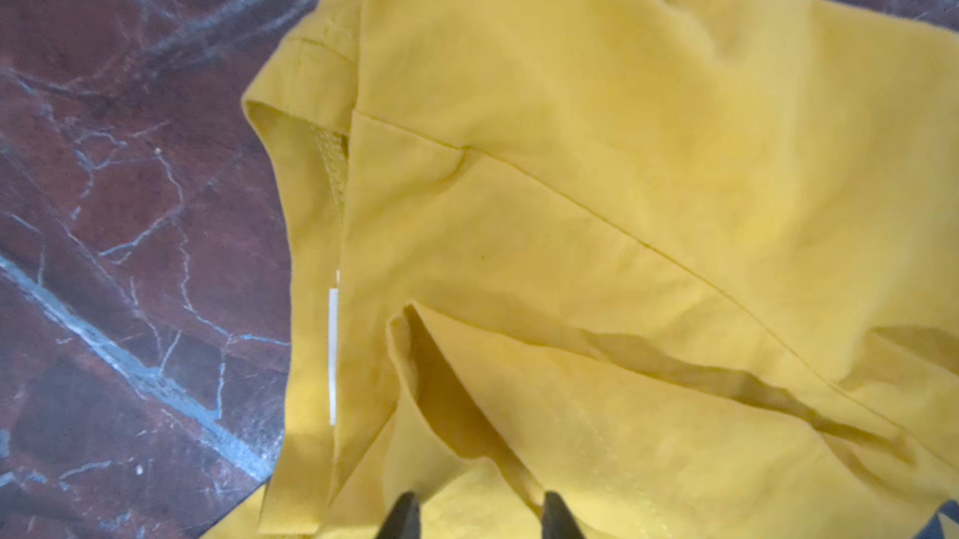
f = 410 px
Aligning the fingers with the mustard-yellow t-shirt at (678, 207), as seen in the wrist camera, takes a vertical move of 5.3 centimeters up.
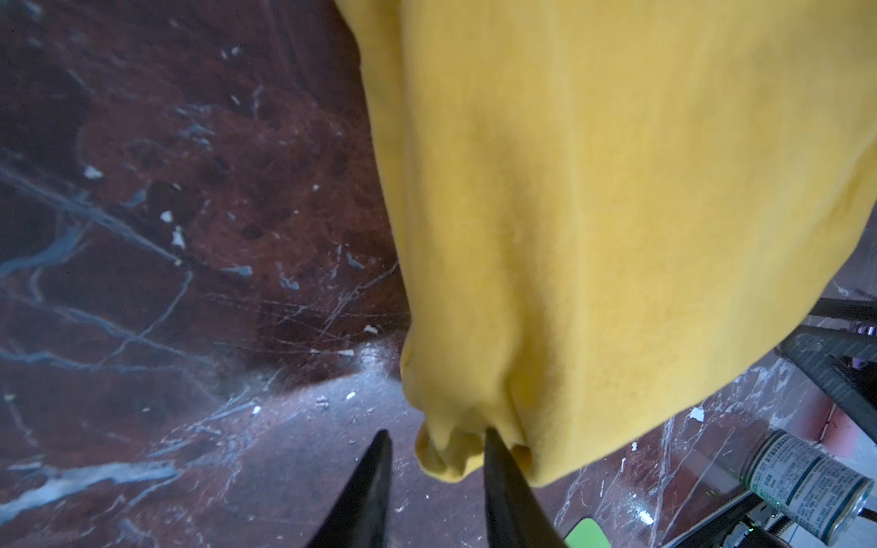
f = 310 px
Aligning the fingers with the cloth at (628, 156), as seen in the wrist camera, takes a vertical move of 7.6 centimeters up.
